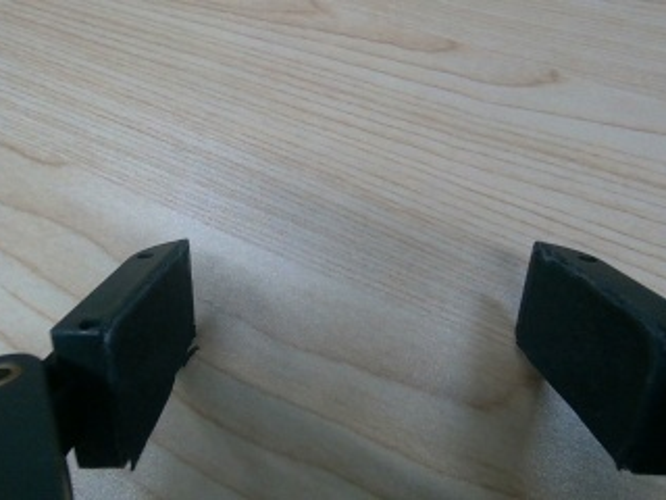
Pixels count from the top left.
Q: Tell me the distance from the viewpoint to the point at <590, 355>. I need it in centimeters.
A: Approximately 7.3 centimeters
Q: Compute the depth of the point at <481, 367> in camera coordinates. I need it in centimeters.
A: Approximately 10.3 centimeters
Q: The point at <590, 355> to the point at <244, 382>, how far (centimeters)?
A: Approximately 6.7 centimeters
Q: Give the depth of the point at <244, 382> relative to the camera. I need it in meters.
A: Approximately 0.100 meters
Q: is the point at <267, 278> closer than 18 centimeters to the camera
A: Yes
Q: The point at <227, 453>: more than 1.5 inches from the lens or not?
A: Yes
